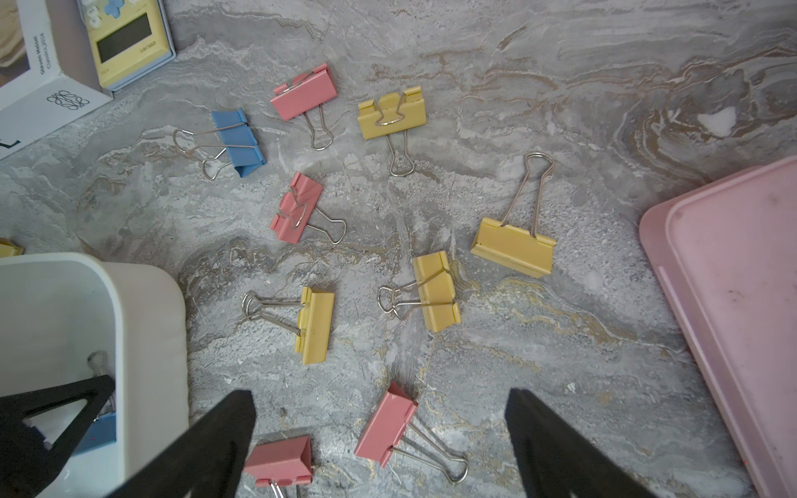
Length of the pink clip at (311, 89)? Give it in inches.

I make the pink clip at (311, 89) about 2.0 inches.

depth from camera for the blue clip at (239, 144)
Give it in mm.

The depth is 235 millimeters.

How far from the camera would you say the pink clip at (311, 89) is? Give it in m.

Approximately 0.223 meters.

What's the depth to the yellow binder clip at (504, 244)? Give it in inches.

7.7 inches.

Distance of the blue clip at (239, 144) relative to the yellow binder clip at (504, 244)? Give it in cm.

Straight line: 22.5 centimeters.

